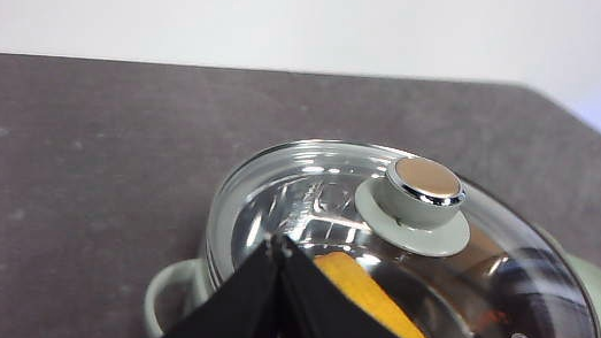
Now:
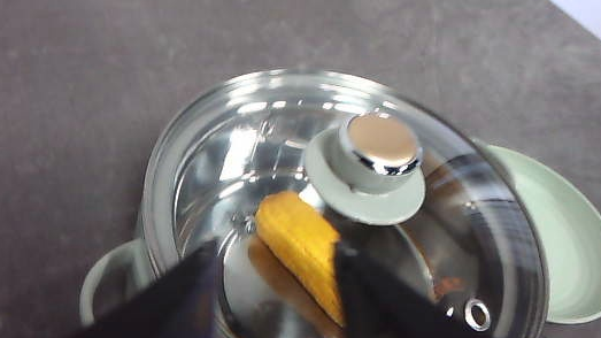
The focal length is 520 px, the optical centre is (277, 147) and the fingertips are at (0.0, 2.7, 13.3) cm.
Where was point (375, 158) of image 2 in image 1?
[421, 190]
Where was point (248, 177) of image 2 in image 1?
[303, 243]
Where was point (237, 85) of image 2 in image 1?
[293, 148]
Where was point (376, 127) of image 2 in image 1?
[422, 165]
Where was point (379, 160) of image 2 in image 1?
[425, 192]
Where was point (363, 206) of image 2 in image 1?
[411, 237]
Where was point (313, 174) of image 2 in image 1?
[363, 211]
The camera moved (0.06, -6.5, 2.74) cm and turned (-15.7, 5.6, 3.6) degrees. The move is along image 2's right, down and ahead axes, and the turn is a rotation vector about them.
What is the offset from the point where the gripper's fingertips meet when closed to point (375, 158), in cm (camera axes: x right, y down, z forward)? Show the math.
Match in image 1: (421, 190)
Lens distortion: small
Corrected for the turn = (421, 190) rotated by (15.7, -5.6, -3.6) degrees = (367, 39)
Disparity in y = 39 - 158 = -119 px
Pixels from centre = 39 - 147 = -108 px
Depth = (focal length * move down - pixels from centre * move ahead) / disparity = (520 * (-6.5) - (-108) * 2.74) / (-119) = (-3380 - (-295.92)) / (-119) = -3084.08 / (-119) = 25.9 cm
Right of the camera = (x - centre x) * depth / focal length = (375 - 277) * 25.9 / 520 = 4.9 cm
Down from the camera = (y - centre y) * depth / focal length = (158 - 147) * 25.9 / 520 = 0.5 cm
From the fingertips = (right, down, depth) - fingertips = (4.9, 0.5, 25.9) - (0.0, 2.7, 13.3) = (4.9, -2.2, 12.6) cm
Would the fingertips close on that exact spot? no
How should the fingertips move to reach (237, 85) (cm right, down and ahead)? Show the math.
Match in image 1: (293, 148)
Lens distortion: small
Corrected for the turn = (293, 148) rotated by (15.7, -5.6, -3.6) degrees = (237, 2)
Disparity in y = 2 - 85 = -83 px
Pixels from centre = 2 - 147 = -145 px
Depth = (focal length * move down - pixels from centre * move ahead) / disparity = (520 * (-6.5) - (-145) * 2.74) / (-83) = (-3380 - (-397.3)) / (-83) = -2982.7 / (-83) = 35.9 cm
Right of the camera = (x - centre x) * depth / focal length = (237 - 277) * 35.9 / 520 = -2.8 cm
Down from the camera = (y - centre y) * depth / focal length = (85 - 147) * 35.9 / 520 = -4.3 cm
From the fingertips = (right, down, depth) - fingertips = (-2.8, -4.3, 35.9) - (0.0, 2.7, 13.3) = (-2.8, -7.0, 22.6) cm
Would the fingertips close on that exact spot? no
